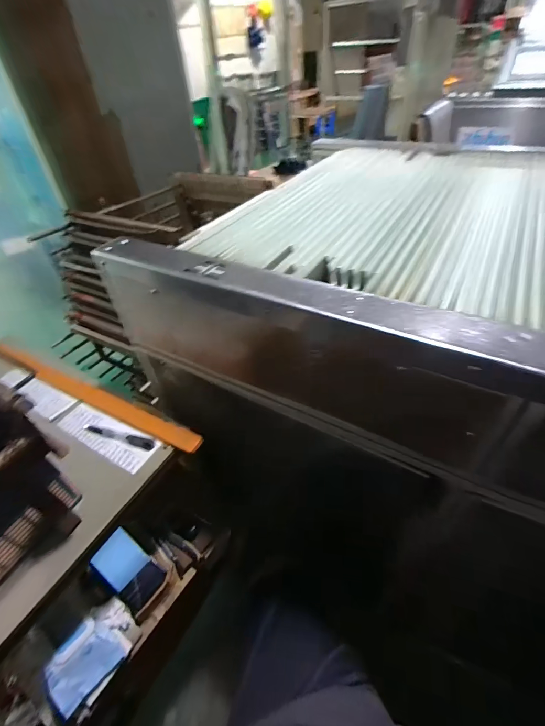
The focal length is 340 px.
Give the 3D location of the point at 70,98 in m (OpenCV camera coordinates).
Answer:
(-0.804, -1.054, 1.348)

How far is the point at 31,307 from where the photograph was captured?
138.6 cm

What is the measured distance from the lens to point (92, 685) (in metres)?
0.491

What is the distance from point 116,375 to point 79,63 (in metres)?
1.256

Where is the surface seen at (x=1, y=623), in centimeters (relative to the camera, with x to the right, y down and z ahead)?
(-31.7, 30.5, 39.6)

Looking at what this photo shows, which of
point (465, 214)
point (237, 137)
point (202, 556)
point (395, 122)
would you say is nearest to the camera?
point (465, 214)

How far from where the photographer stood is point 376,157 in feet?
2.774

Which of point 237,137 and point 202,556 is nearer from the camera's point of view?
point 202,556

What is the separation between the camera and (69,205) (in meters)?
1.461

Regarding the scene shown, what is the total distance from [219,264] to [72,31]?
5.084ft

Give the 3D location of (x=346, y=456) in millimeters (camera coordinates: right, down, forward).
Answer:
(200, 253, 914)

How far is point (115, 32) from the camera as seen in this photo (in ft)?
4.634

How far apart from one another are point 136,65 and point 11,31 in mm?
537

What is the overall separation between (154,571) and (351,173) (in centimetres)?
89.8

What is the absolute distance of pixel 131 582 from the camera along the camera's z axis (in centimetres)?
58.7

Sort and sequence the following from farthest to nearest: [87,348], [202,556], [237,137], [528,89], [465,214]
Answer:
[528,89] → [237,137] → [87,348] → [202,556] → [465,214]

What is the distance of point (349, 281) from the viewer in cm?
44.9

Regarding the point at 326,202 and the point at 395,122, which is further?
the point at 395,122

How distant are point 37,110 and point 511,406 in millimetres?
1741

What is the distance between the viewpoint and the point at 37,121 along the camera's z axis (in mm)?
1262

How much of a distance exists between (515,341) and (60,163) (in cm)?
172.6

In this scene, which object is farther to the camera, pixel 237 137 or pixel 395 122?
pixel 237 137

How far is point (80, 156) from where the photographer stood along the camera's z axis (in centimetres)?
145.9
